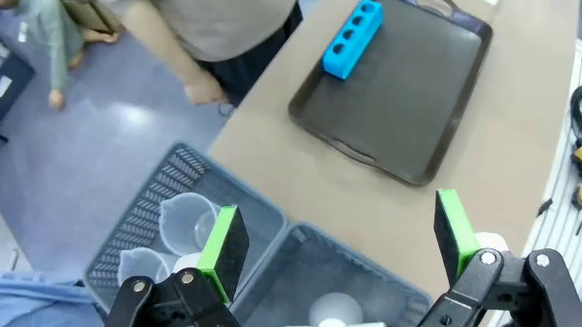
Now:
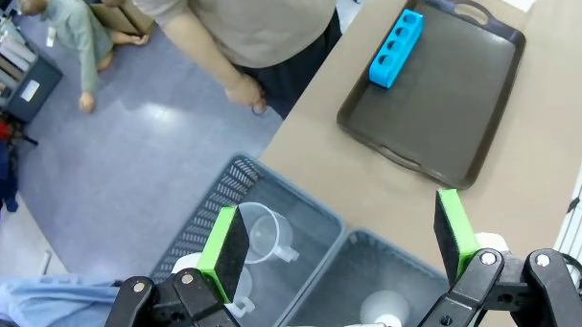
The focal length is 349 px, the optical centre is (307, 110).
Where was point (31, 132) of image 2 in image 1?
[2, 129]
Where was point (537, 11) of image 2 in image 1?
[506, 4]
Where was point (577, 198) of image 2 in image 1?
[550, 199]
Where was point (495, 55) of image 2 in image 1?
[459, 47]
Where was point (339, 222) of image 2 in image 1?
[282, 217]
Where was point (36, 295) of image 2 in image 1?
[0, 291]
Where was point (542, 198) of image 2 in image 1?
[509, 197]
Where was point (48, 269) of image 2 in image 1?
[16, 267]
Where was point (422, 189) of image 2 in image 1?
[377, 184]
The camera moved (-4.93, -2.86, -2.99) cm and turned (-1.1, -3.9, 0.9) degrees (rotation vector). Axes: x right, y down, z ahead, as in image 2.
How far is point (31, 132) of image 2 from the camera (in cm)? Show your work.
In image 1: (2, 129)
Lens distortion: too large to triangulate
Depth by eye ≈ 209.1 cm
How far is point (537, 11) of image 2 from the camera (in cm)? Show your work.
In image 1: (506, 4)
Lens distortion: too large to triangulate
Depth by eye ≈ 70.1 cm
